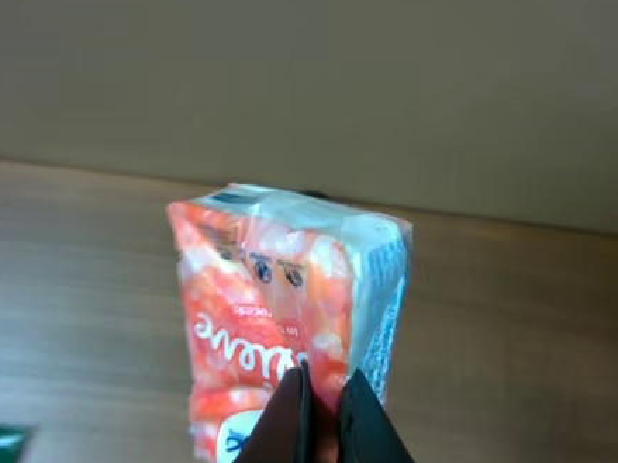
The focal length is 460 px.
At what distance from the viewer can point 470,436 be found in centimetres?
42.5

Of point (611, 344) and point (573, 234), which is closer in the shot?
point (611, 344)

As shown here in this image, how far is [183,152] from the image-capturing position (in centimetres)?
49.9

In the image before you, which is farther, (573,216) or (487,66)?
(573,216)

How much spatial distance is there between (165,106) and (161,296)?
18.8cm

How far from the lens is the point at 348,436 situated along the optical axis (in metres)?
0.069

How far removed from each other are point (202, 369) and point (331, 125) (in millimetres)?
353

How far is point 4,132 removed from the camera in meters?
0.499

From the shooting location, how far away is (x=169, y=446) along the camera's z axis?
1.327 ft

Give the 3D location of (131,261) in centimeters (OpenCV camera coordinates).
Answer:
(-18.4, 3.1, 48.1)

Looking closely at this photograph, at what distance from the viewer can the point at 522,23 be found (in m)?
0.324

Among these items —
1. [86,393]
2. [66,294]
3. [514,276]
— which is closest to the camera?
[86,393]

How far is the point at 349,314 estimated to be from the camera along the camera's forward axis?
8.3 centimetres

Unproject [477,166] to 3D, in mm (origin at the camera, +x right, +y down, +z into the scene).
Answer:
(176, -67, 466)

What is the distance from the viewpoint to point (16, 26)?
38.4cm

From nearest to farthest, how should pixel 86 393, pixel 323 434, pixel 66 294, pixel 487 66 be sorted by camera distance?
pixel 323 434, pixel 487 66, pixel 86 393, pixel 66 294

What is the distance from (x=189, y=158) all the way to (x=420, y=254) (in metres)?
0.277

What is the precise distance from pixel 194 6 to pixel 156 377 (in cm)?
32.4

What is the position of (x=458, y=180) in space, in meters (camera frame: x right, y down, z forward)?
(0.162, -0.055, 0.488)

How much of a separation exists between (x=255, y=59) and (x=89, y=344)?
1.001 ft

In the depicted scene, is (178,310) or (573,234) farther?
(573,234)

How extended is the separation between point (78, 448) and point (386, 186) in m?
0.387

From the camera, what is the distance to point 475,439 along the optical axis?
0.425 metres
